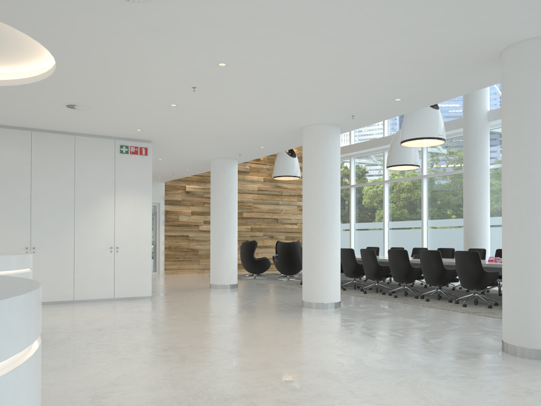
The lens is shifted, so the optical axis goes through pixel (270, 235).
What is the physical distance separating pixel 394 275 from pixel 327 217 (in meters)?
2.46

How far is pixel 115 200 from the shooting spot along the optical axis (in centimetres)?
887

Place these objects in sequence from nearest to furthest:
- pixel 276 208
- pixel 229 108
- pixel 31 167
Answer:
1. pixel 229 108
2. pixel 31 167
3. pixel 276 208

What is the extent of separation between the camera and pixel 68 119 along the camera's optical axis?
7.59 meters

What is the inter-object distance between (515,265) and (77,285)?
7123mm

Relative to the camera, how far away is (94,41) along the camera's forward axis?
4628 mm

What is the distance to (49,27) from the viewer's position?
14.2 ft

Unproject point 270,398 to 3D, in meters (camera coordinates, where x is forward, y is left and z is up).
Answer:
(3.38, 0.00, -1.17)

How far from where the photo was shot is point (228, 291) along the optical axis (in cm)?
1063

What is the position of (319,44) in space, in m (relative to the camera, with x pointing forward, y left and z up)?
(4.68, -0.49, 1.91)

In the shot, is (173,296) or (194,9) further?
(173,296)

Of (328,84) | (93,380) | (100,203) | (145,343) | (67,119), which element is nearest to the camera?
(93,380)

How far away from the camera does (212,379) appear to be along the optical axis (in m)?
3.84

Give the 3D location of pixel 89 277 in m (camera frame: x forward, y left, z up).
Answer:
(8.63, 3.33, -0.78)

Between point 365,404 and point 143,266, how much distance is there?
6.66m

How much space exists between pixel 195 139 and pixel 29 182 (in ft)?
9.99

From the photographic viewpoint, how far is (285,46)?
4.74 m

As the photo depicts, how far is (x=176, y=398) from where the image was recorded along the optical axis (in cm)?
336

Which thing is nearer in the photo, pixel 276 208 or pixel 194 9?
pixel 194 9

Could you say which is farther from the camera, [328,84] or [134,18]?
[328,84]

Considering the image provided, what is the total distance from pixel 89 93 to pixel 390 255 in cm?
622

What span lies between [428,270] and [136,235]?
221 inches

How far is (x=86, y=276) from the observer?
860 centimetres
